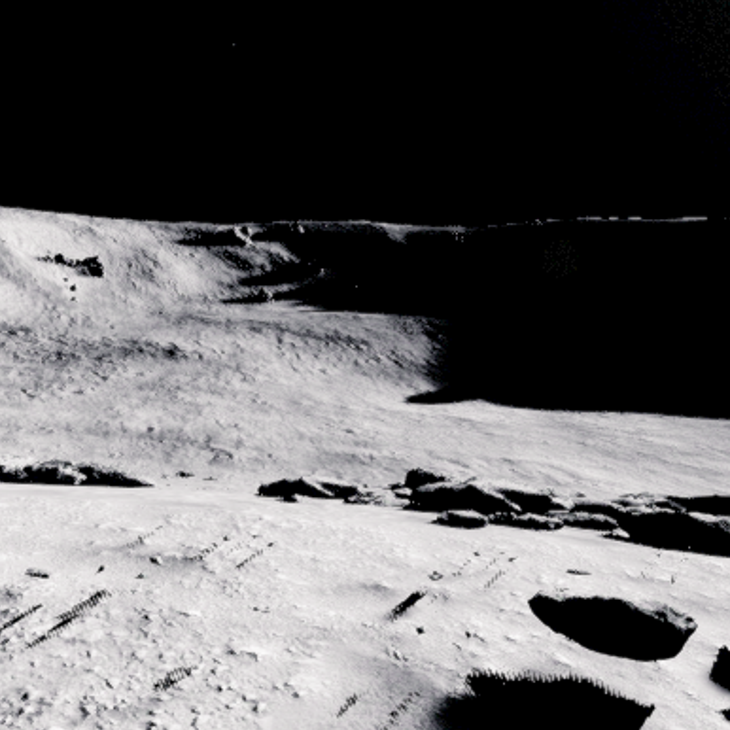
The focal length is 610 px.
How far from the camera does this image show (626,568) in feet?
15.6

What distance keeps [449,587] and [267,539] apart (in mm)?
1577

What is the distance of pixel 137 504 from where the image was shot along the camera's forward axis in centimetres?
583

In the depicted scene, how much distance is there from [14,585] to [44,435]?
120 ft

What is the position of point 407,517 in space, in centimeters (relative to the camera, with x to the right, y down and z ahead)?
(53, 179, 695)

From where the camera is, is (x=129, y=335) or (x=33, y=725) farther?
(x=129, y=335)

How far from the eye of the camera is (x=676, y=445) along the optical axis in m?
40.6

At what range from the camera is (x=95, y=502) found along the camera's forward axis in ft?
18.7

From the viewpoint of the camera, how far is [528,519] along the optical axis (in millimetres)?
6630

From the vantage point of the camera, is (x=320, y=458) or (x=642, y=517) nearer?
(x=642, y=517)

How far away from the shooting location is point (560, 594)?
280cm

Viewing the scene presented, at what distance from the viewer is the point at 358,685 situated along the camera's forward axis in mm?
2598

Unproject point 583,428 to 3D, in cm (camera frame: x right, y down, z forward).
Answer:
(1783, 531, 4689)

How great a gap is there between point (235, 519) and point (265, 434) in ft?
113

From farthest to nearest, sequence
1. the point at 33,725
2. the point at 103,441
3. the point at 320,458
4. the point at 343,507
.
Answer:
the point at 103,441 > the point at 320,458 > the point at 343,507 > the point at 33,725

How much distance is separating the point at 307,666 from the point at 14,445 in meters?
35.4

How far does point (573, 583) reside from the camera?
4.20 metres

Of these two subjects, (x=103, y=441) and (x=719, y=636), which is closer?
(x=719, y=636)

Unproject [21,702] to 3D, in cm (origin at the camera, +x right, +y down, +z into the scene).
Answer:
(-125, 126, 239)

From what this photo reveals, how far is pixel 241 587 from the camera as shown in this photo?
3.74m

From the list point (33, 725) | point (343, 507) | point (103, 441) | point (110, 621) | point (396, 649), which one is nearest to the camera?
point (33, 725)

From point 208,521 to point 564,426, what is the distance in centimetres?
4638

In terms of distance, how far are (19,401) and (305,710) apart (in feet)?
160
